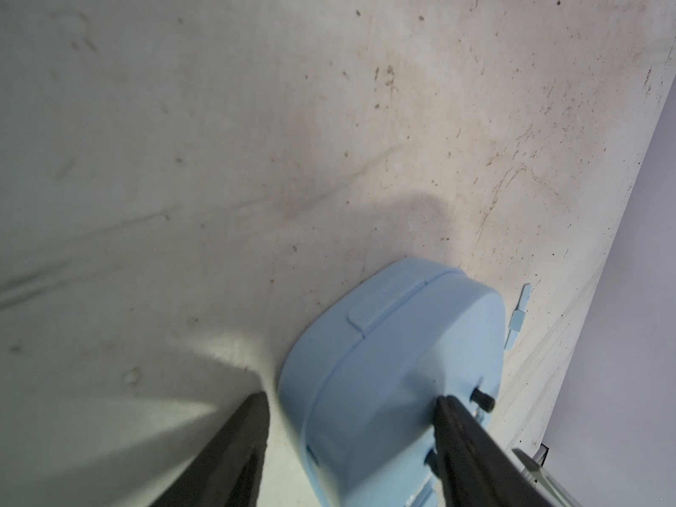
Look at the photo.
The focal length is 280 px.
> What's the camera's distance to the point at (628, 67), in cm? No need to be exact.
25 centimeters
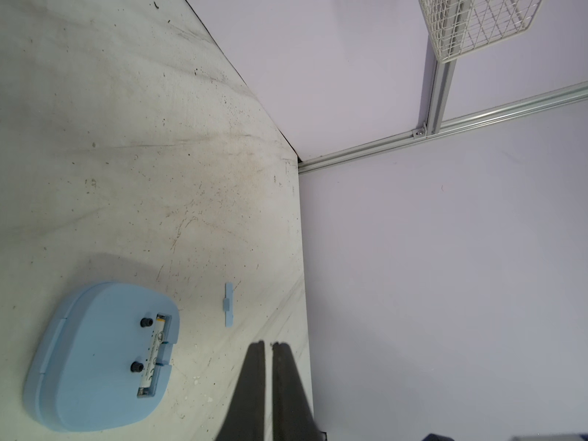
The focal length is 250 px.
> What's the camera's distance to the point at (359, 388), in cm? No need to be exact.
64 centimeters
